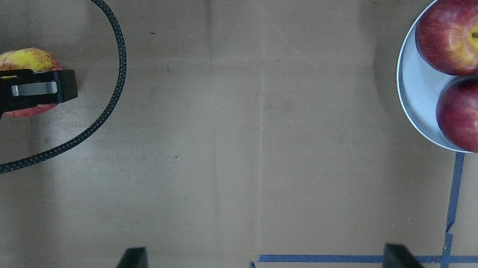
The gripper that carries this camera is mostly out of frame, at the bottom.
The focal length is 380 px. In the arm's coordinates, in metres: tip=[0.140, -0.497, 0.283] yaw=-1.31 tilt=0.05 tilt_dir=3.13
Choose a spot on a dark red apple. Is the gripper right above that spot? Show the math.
Dark red apple: pixel (468, 104)
Going straight down, the gripper lands at: (249, 133)
Gap right in the picture ≈ 0.209 m
Gap up in the picture ≈ 0.036 m
Picture right, in the arm's axes = (cos(yaw), sin(yaw)) = (cos(-1.31), sin(-1.31)) = (0.258, -0.966)
Picture up, in the arm's axes = (-sin(yaw), cos(yaw)) = (0.966, 0.258)
Move = gap right · picture right + gap up · picture up = 0.209 · (0.258, -0.966) + 0.036 · (0.966, 0.258) = (0.089, -0.193) m
Goal = tip + move = (0.140, -0.497) + (0.089, -0.193) = (0.229, -0.690) m
Length of the move = √(0.089² + (-0.193)²) = 0.213 m
Lined up (within 0.02 m)? 0.213 ≥ 0.02, so no
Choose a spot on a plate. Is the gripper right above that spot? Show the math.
Plate: pixel (421, 85)
Going straight down, the gripper lands at: (249, 133)
Gap right in the picture ≈ 0.187 m
Gap up in the picture ≈ 0.052 m
Picture right, in the arm's axes = (cos(yaw), sin(yaw)) = (cos(-1.31), sin(-1.31)) = (0.258, -0.966)
Picture up, in the arm's axes = (-sin(yaw), cos(yaw)) = (0.966, 0.258)
Move = gap right · picture right + gap up · picture up = 0.187 · (0.258, -0.966) + 0.052 · (0.966, 0.258) = (0.098, -0.167) m
Goal = tip + move = (0.140, -0.497) + (0.098, -0.167) = (0.238, -0.664) m
Length of the move = √(0.098² + (-0.167)²) = 0.194 m
Lined up (within 0.02 m)? 0.194 ≥ 0.02, so no
